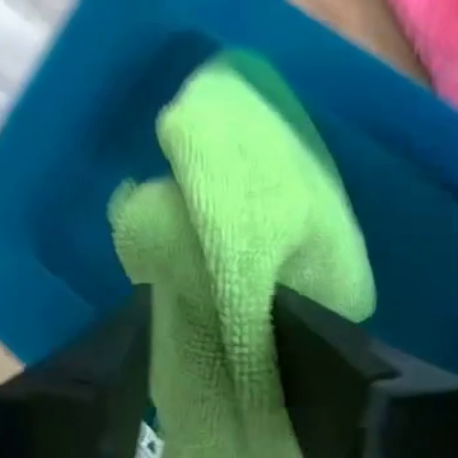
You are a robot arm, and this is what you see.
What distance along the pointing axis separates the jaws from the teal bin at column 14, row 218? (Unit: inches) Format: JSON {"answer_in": 4.9}
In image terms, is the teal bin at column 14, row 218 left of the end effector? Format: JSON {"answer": true}
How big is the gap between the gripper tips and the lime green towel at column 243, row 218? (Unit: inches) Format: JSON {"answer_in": 1.0}
